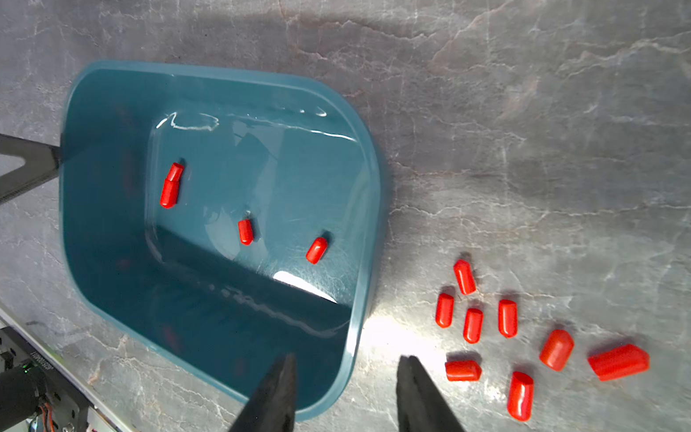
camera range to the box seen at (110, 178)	9.5 inches
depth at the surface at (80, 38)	11.6 inches
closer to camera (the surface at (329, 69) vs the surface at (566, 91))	the surface at (566, 91)
